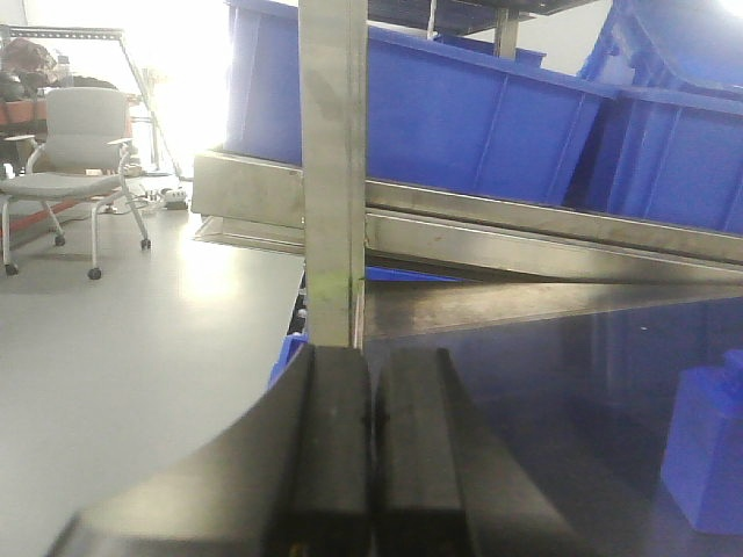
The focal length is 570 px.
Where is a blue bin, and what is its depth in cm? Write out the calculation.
Position in the image: (669, 161)
Edges: (660, 220), (680, 92)
Size in pixels = sqrt((680 - 660)**2 + (220 - 92)**2) = 130 px
Actual size ~ 14.5 cm
Depth = focal length * actual size / size in pixels = 570 * 14.5 / 130 = 63.6 cm
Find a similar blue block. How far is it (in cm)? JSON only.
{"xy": [702, 463], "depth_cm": 28.1}
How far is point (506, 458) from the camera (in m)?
0.082
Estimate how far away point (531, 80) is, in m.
0.678
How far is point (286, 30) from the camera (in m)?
0.615
